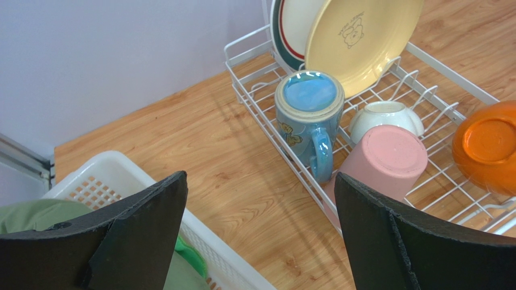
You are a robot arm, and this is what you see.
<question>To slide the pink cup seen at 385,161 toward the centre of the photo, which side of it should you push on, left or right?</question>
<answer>right</answer>
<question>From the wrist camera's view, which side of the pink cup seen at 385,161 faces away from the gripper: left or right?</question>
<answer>right</answer>
